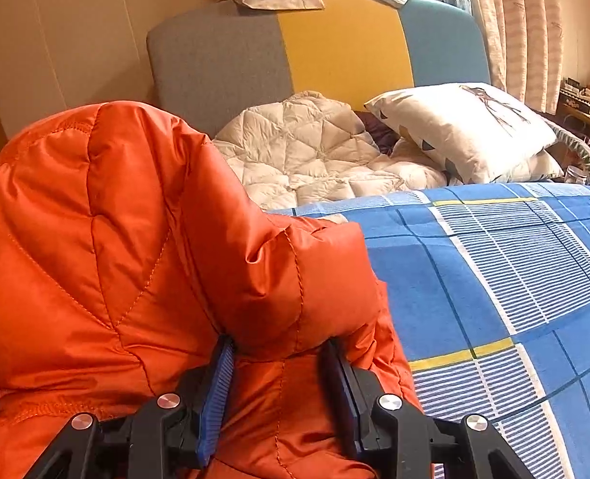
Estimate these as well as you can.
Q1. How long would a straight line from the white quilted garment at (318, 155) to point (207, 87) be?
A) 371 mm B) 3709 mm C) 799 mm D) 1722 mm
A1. A) 371 mm

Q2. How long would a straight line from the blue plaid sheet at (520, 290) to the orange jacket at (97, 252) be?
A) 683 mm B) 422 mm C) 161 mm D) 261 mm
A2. D) 261 mm

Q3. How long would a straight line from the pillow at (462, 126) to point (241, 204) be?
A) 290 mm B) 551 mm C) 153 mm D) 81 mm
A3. B) 551 mm

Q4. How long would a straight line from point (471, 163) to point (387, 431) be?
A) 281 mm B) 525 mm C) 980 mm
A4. B) 525 mm

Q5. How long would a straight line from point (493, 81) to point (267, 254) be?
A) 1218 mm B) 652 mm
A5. A) 1218 mm

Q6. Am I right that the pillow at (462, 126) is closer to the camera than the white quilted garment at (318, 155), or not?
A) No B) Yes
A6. B) Yes

